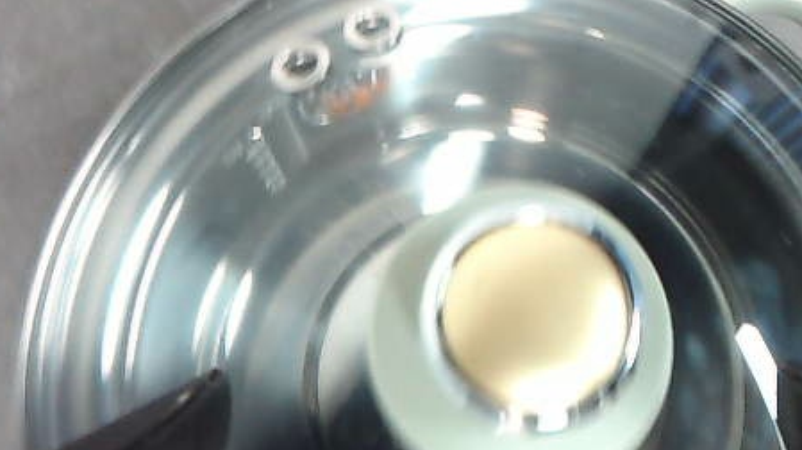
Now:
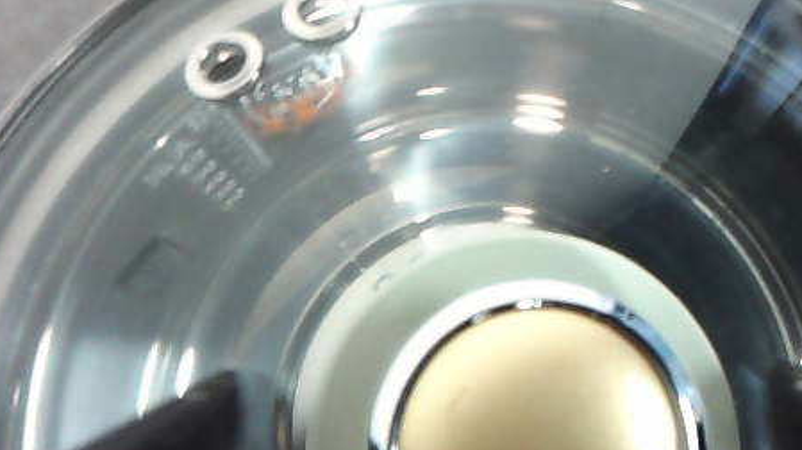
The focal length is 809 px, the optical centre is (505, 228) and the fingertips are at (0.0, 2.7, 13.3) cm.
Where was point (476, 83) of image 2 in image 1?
[480, 96]
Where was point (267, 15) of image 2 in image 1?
[332, 30]
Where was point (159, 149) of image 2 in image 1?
[244, 133]
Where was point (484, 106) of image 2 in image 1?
[484, 116]
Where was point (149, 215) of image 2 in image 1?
[222, 187]
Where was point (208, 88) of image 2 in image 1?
[288, 82]
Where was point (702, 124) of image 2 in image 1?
[662, 140]
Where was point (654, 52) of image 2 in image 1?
[622, 76]
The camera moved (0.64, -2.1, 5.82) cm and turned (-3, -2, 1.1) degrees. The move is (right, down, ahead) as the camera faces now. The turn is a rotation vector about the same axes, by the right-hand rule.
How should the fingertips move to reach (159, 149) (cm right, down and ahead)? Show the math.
In image 1: (244, 133)
Lens distortion: small
Without the rotation = (244, 133) rotated by (3, 2, -1.1) degrees = (271, 96)
Parallax in x = 271 - 159 = 112 px
Pixels from centre = 271 - 505 = -234 px
Depth = (focal length · move right - pixels from centre · move ahead) / parallax = (809 · 0.64 - (-234) · 5.82) / 112 = (517.76 - (-1361.88)) / 112 = 1879.64 / 112 = 16.8 cm
Right of the camera = (x - centre x) · depth / focal length = (159 - 505) · 16.8 / 809 = -7.2 cm
Down from the camera = (y - centre y) · depth / focal length = (149 - 228) · 16.8 / 809 = -1.6 cm
Offset = (right, down, depth) - fingertips = (-7.2, -1.6, 16.8) - (0.0, 2.7, 13.3) = (-7.2, -4.3, 3.5) cm
Between the fingers? no
